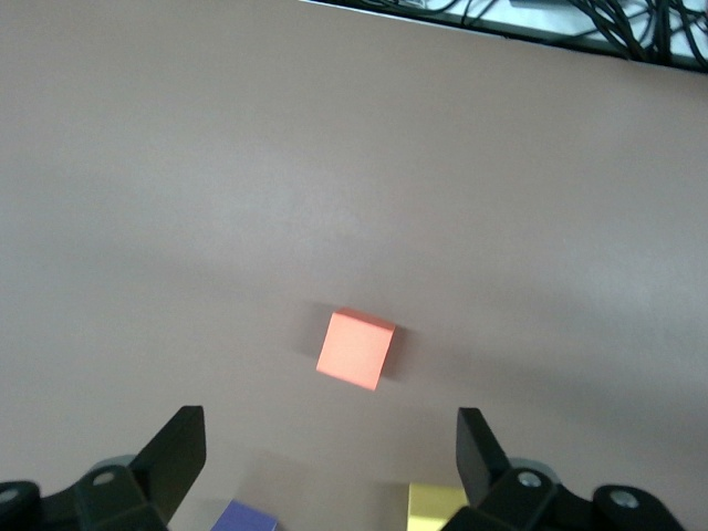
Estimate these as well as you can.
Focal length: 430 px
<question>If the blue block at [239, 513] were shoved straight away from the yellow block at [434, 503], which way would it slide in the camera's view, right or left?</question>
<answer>Left.</answer>
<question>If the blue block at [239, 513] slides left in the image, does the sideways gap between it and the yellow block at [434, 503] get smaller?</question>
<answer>No.</answer>
